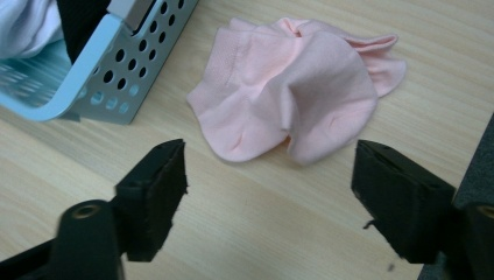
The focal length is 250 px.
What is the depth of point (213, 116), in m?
0.202
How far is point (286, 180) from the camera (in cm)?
19.2
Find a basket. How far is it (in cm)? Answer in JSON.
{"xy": [97, 89], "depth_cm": 15.1}
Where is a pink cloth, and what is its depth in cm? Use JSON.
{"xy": [297, 78], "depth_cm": 16.5}
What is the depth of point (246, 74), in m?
0.203
